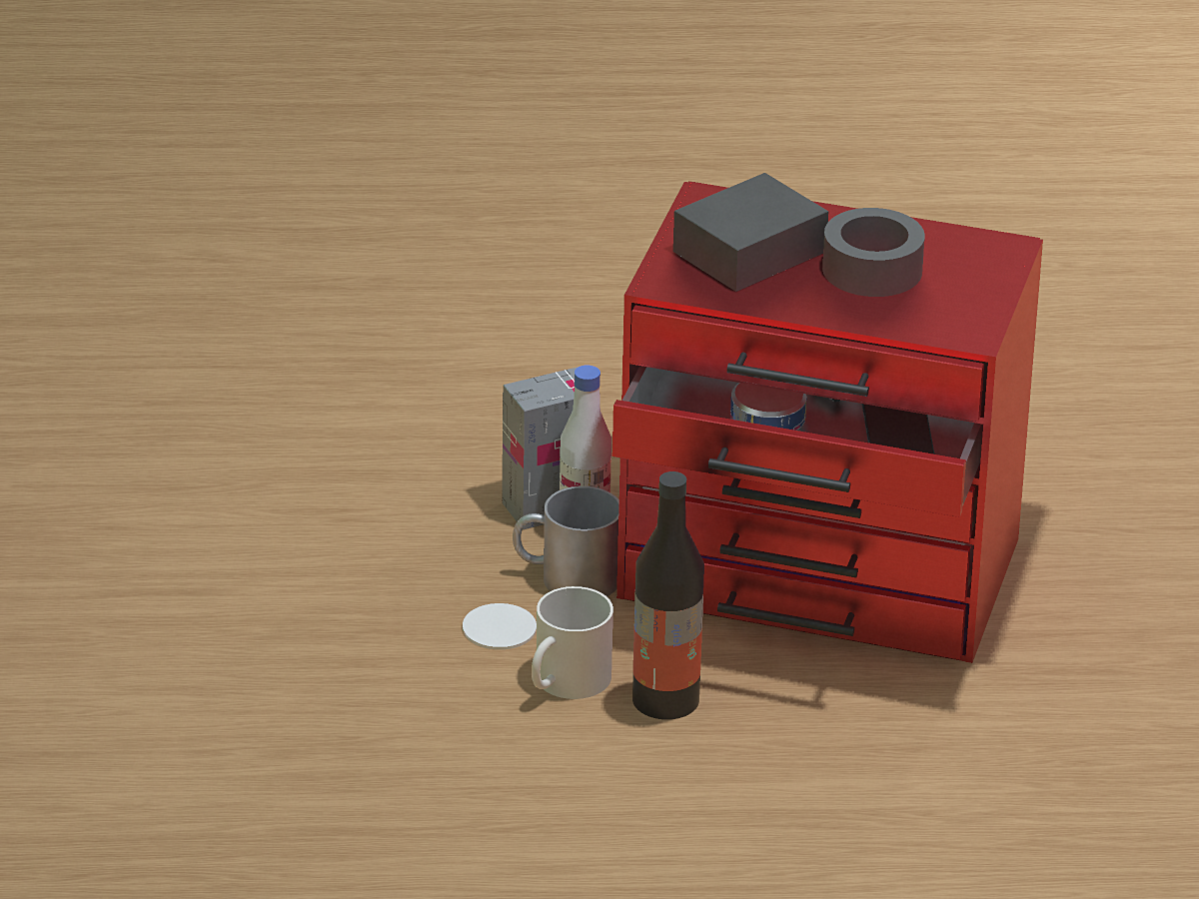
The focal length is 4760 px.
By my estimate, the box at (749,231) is five hundred thirty-one centimetres from the camera.
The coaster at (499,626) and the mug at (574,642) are seventeen centimetres apart.
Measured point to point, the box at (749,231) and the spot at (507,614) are fifty-five centimetres apart.
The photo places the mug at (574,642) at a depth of five hundred thirty-two centimetres.
